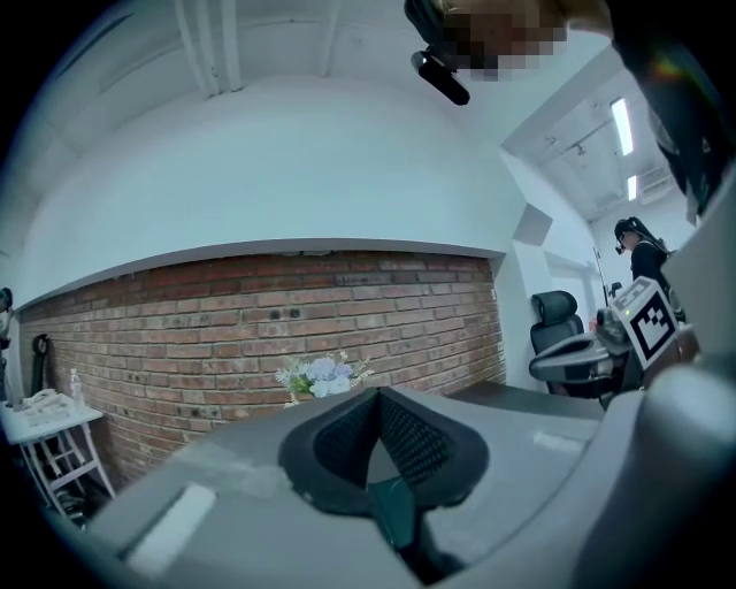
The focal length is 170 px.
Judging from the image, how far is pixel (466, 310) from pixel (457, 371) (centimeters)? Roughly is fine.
30 cm.
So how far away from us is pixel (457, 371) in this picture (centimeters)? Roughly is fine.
72 cm.
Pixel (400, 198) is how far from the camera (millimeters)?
639 mm.
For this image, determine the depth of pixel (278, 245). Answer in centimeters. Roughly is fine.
52 cm.
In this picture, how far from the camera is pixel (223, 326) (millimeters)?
506 mm.
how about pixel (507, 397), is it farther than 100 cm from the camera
No.
